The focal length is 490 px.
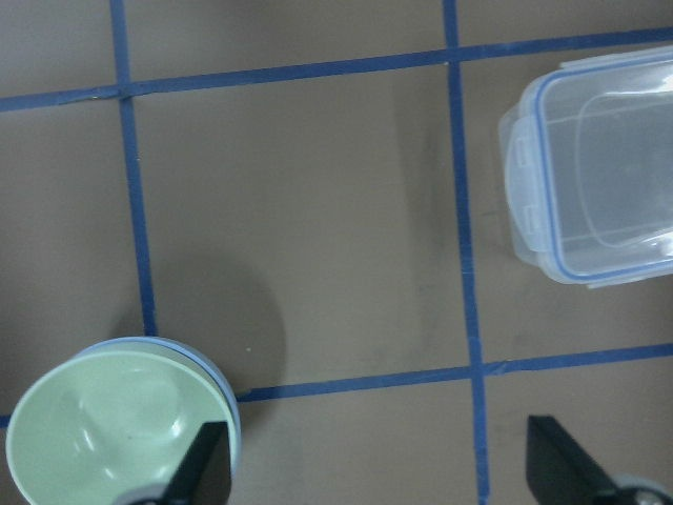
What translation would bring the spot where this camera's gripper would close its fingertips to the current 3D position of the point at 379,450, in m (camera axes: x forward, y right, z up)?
(0.224, 0.020, -0.098)

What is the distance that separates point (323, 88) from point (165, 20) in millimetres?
126

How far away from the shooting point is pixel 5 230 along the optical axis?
0.369 m

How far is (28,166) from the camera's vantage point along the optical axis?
36.6cm

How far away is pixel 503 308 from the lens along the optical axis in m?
0.377

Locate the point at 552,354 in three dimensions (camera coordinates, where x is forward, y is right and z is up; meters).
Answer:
(0.379, 0.166, -0.079)

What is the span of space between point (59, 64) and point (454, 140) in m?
0.299

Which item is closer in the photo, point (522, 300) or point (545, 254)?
point (545, 254)

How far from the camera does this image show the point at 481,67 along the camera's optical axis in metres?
0.363

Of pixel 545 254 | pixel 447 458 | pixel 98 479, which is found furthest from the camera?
pixel 447 458

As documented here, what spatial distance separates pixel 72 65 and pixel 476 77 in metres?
0.301

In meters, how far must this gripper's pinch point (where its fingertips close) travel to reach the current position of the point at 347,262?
0.219

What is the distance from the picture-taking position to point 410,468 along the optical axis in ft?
1.264

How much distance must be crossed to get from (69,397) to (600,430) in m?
0.395

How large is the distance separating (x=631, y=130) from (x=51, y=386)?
17.34 inches

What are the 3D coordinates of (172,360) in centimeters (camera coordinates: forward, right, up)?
(30.1, -10.2, -6.6)

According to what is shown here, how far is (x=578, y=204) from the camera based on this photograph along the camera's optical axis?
0.370 m

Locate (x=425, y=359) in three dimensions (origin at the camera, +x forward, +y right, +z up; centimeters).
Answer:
(37.9, 6.7, -8.3)

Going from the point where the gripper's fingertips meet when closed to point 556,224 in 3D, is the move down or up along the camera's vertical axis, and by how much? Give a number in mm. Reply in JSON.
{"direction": "up", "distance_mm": 74}

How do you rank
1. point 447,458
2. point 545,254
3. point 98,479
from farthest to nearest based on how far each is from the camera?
point 447,458 → point 98,479 → point 545,254

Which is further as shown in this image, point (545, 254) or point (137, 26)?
point (137, 26)

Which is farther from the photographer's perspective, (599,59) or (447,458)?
(447,458)

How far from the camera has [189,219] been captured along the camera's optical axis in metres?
0.370

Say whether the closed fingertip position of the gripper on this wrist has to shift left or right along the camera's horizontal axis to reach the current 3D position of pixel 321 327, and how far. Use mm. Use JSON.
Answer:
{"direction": "left", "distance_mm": 25}

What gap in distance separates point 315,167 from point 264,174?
0.039 metres

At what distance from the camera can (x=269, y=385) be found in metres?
0.380

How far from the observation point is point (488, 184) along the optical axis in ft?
1.212
